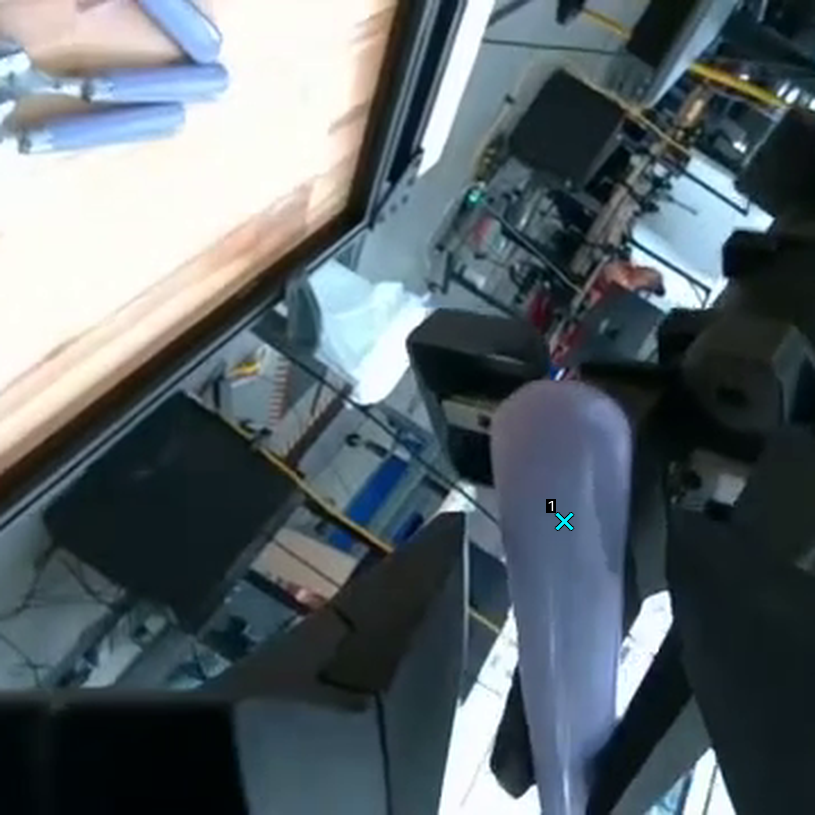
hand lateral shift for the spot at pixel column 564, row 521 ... left: 0.3 cm
